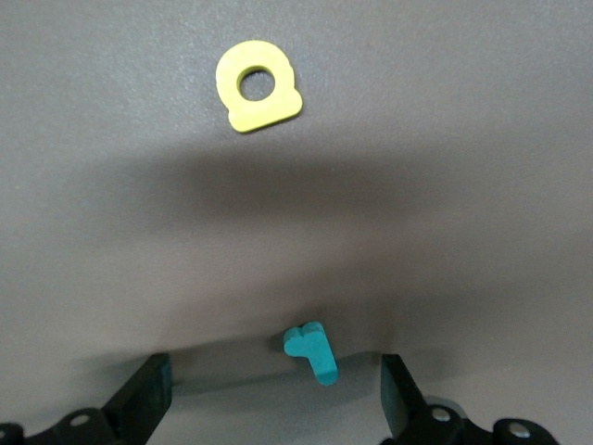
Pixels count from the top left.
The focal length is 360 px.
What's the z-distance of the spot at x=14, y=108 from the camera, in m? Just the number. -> 0.115
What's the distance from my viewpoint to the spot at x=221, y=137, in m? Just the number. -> 0.122
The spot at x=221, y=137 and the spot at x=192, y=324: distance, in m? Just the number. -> 0.072
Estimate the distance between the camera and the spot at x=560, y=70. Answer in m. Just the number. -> 0.125
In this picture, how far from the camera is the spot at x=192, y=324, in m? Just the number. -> 0.140
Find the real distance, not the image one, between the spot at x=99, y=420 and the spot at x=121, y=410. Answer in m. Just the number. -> 0.010
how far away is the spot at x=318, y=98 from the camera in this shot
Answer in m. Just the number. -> 0.122
